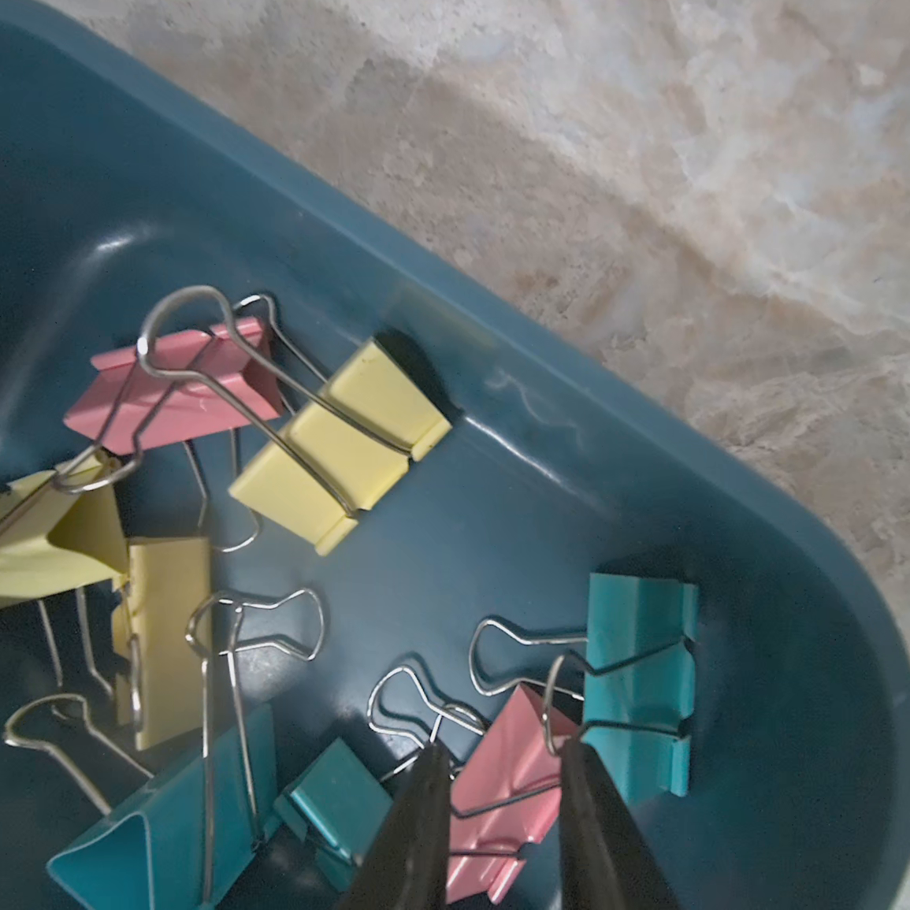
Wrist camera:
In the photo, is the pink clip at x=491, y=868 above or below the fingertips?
below
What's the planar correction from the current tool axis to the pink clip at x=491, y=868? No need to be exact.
left: 0 cm and down: 7 cm
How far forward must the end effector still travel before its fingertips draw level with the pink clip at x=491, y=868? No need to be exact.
2 cm
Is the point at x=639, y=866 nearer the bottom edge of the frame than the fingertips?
yes
